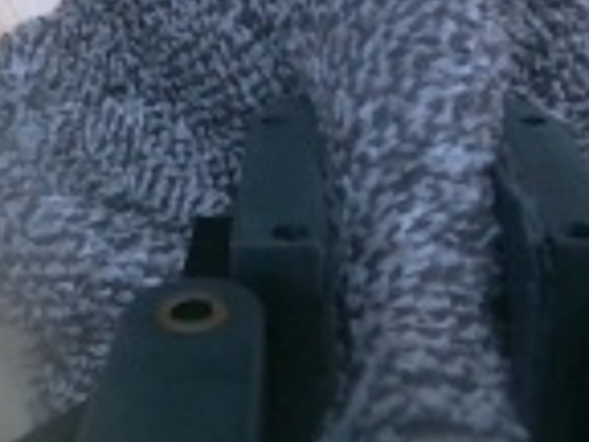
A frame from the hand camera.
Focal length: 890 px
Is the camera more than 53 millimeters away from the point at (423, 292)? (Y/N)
Y.
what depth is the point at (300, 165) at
82 millimeters.
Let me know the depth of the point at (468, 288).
78 millimeters.
